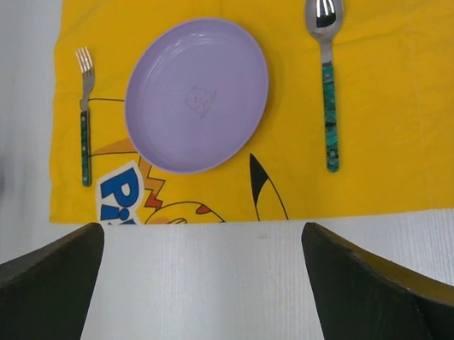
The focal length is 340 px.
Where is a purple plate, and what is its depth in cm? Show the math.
Pixel: (196, 100)
Opposite edges: (161, 167), (233, 23)
Size in the image = √((233 - 161)² + (167 - 23)²) = 161 px
Real size ≈ 19.9 cm
Depth = focal length · real size / size in the image = 340 · 19.9 / 161 = 42.0 cm
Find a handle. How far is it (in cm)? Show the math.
Pixel: (328, 89)
Opposite edges: (327, 62), (333, 172)
Size in the image = √((333 - 327)² + (172 - 62)²) = 110 px
Real size ≈ 12.3 cm
Depth = focal length · real size / size in the image = 340 · 12.3 / 110 = 38.0 cm
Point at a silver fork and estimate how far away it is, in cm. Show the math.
Pixel: (82, 53)
Opposite edges: (84, 47), (91, 183)
Size in the image = √((91 - 84)² + (183 - 47)²) = 136 px
Real size ≈ 22.1 cm
Depth = focal length · real size / size in the image = 340 · 22.1 / 136 = 55.3 cm
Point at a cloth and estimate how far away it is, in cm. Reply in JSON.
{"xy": [409, 155], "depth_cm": 33.1}
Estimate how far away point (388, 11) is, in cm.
35.2
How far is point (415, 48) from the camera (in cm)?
33.9
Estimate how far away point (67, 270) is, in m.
0.112
